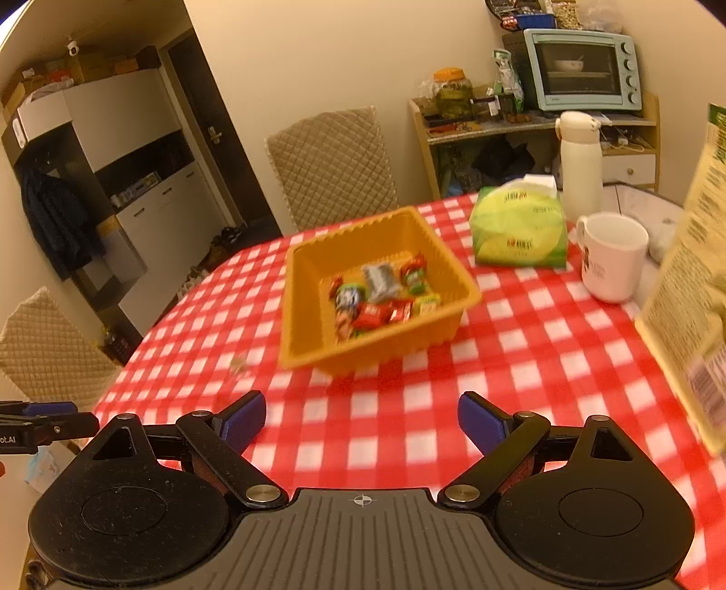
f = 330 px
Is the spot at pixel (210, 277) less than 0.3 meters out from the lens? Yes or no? No
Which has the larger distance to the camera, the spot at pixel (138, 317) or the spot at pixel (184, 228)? spot at pixel (184, 228)
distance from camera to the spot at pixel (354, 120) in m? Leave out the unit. 1.08
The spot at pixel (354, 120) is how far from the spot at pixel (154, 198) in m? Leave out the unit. 1.99
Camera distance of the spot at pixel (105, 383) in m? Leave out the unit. 1.16
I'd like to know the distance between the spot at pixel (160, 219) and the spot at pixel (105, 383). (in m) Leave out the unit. 1.61
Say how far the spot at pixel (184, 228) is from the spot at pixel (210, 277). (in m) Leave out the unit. 2.28
